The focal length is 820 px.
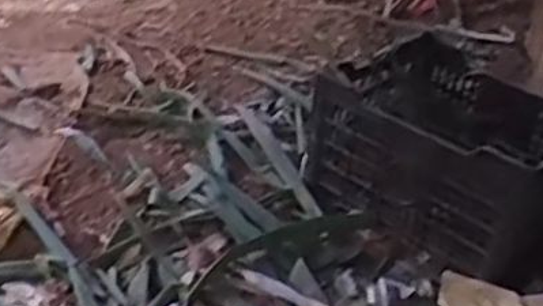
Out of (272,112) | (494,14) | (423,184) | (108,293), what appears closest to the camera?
(108,293)

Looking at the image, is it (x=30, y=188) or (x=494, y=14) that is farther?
(x=494, y=14)

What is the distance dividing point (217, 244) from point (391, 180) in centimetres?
33.9

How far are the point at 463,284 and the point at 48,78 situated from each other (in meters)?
1.119

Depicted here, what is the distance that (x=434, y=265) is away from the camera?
149.2cm

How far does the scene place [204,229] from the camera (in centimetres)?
148.3

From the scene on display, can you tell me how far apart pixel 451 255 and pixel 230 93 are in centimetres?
76.4

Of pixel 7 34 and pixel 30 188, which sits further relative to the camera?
pixel 7 34

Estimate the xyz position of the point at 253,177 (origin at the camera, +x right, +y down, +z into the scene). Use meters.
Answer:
(-0.036, 0.050, 1.659)

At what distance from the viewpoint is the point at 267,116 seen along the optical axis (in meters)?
1.886

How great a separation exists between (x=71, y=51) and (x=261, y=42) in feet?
1.764

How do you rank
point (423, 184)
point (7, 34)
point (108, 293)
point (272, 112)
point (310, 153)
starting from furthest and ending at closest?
point (7, 34), point (272, 112), point (310, 153), point (423, 184), point (108, 293)

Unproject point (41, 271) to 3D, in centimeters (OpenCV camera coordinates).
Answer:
(-38.5, 19.8, 134.5)

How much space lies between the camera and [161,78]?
2.055m

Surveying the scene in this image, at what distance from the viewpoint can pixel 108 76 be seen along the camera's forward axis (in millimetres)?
2002

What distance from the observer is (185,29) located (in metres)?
2.417

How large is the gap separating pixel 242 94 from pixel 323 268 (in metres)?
0.646

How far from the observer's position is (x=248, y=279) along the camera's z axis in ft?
4.571

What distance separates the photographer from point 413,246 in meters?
1.522

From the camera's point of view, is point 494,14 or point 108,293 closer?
point 108,293

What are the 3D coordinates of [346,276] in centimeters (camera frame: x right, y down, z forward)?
(12.7, 21.2, 140.5)

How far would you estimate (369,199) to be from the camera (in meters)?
1.561

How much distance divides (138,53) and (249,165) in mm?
675
